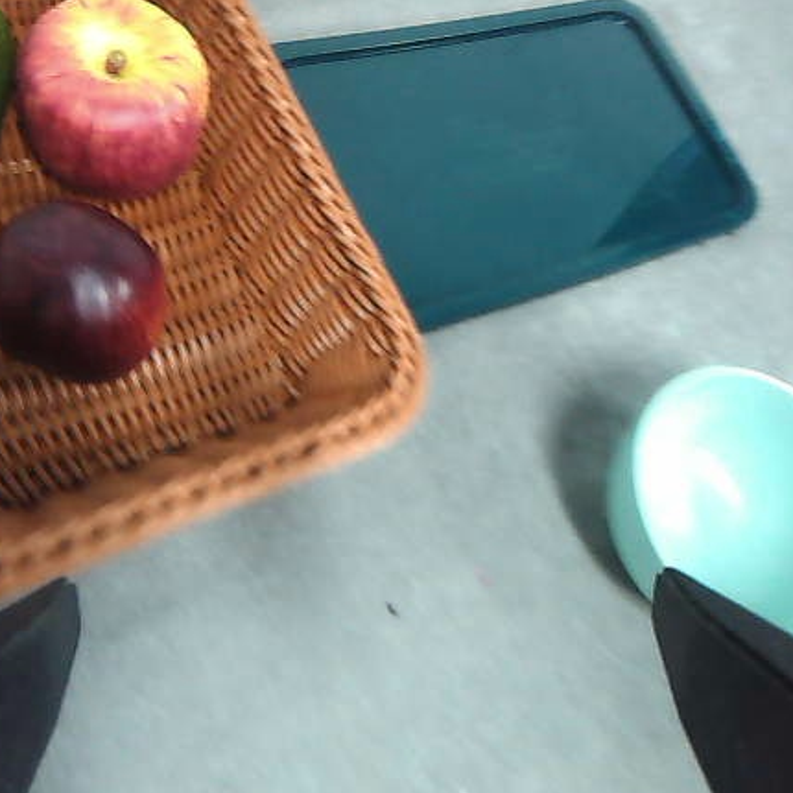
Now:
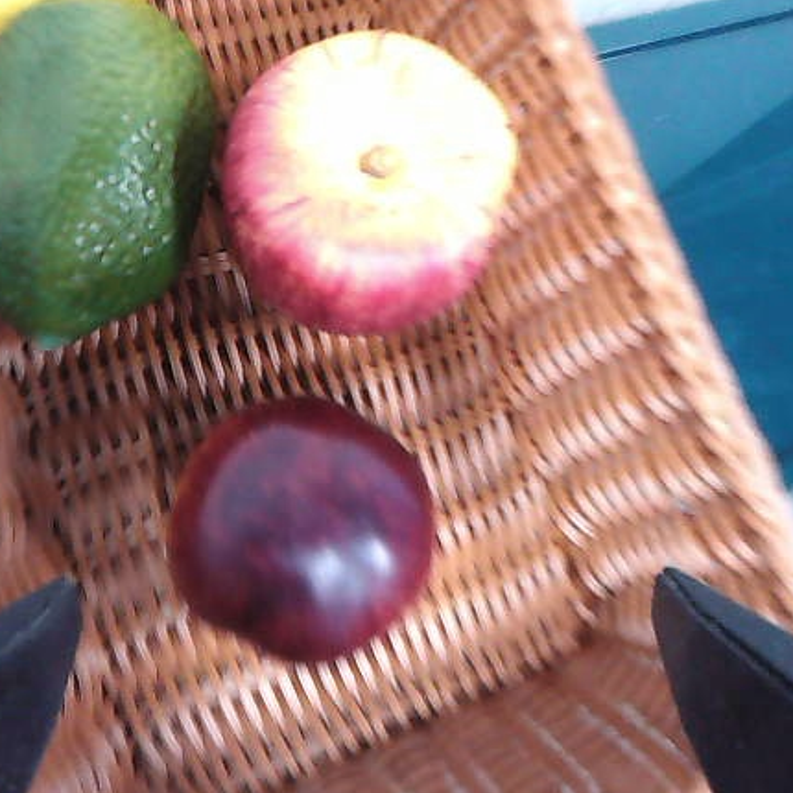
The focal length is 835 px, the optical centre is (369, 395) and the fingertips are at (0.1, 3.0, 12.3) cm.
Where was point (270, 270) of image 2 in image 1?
[46, 123]
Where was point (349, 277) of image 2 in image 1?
[95, 120]
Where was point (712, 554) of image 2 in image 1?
[353, 313]
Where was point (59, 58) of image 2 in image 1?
out of view
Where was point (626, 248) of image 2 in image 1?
[286, 131]
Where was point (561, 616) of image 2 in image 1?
[276, 393]
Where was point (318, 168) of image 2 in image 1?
[73, 59]
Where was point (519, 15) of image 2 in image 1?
[215, 4]
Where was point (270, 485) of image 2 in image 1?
[45, 231]
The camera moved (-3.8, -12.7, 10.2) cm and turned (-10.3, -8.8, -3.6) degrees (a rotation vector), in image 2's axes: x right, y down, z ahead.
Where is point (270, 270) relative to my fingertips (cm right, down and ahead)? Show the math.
Match in image 1: (46, 123)
Lens distortion: small
Without the rotation = (46, 123) rotated by (10.3, 8.8, 3.6) degrees = (190, -55)
Disparity in y = -55 - 270 = -325 px
Pixels from centre = -55 - 395 = -450 px
Depth = (focal length × move down - pixels from centre × move ahead) / disparity = (835 × (-12.7) - (-450) × 10.2) / (-325) = (-10604.5 - (-4590)) / (-325) = -6014.5 / (-325) = 18.5 cm
Right of the camera = (x - centre x) × depth / focal length = (270 - 369) × 18.5 / 835 = -2.2 cm
Down from the camera = (y - centre y) × depth / focal length = (270 - 395) × 18.5 / 835 = -2.8 cm
Offset = (right, down, depth) - fingertips = (-2.2, -2.8, 18.5) - (0.1, 3.0, 12.3) = (-2.3, -5.8, 6.2) cm
Between the fingers? no
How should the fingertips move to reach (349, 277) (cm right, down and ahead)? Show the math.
Match in image 1: (95, 120)
Lens distortion: small
Without the rotation = (95, 120) rotated by (10.3, 8.8, 3.6) degrees = (239, -59)
Disparity in y = -59 - 277 = -336 px
Pixels from centre = -59 - 395 = -454 px
Depth = (focal length × move down - pixels from centre × move ahead) / disparity = (835 × (-12.7) - (-454) × 10.2) / (-336) = (-10604.5 - (-4630.8)) / (-336) = -5973.7 / (-336) = 17.8 cm
Right of the camera = (x - centre x) × depth / focal length = (349 - 369) × 17.8 / 835 = -0.4 cm
Down from the camera = (y - centre y) × depth / focal length = (277 - 395) × 17.8 / 835 = -2.5 cm
Offset = (right, down, depth) - fingertips = (-0.4, -2.5, 17.8) - (0.1, 3.0, 12.3) = (-0.5, -5.5, 5.5) cm
Between the fingers? no
